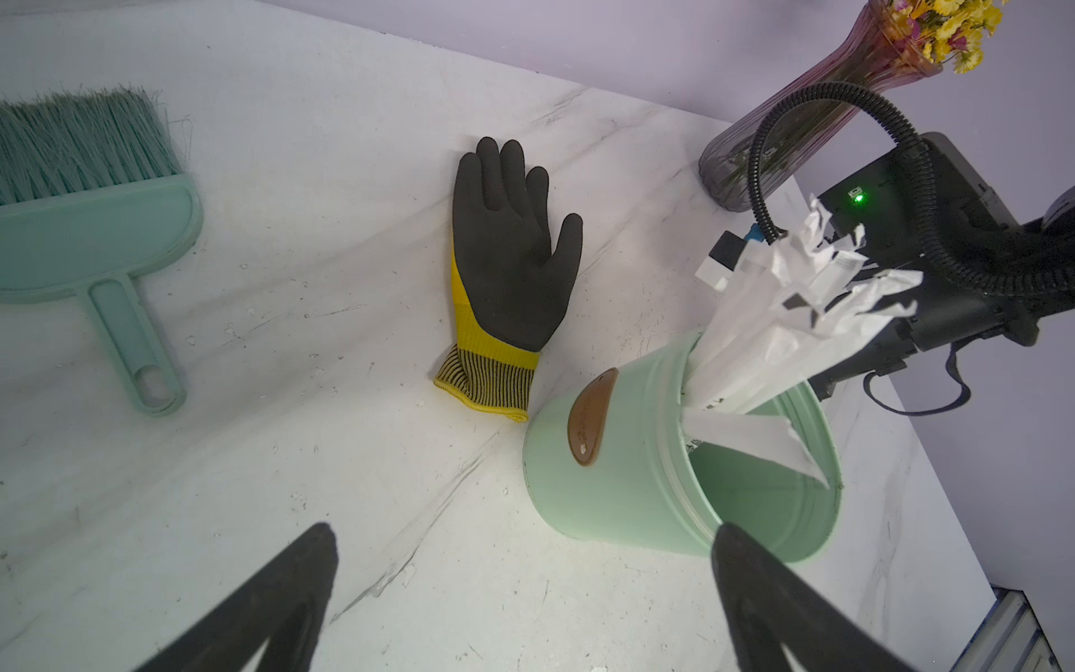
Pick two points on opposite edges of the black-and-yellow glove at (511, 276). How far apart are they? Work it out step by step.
True size: about 22.0 cm
Edge pixels: (497, 413), (524, 162)
Apparent size = sqrt((524 - 497)^2 + (413 - 162)^2) = 252 px
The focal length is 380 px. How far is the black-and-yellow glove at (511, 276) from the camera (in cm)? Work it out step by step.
Distance from the camera = focal length * true size / apparent size = 380 * 22.0 / 252 = 33.2 cm
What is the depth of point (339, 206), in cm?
28.8
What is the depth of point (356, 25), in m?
0.369
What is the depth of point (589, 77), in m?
0.495
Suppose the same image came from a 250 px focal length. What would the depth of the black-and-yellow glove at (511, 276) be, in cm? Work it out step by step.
Distance from the camera = focal length * true size / apparent size = 250 * 22.0 / 252 = 21.8 cm
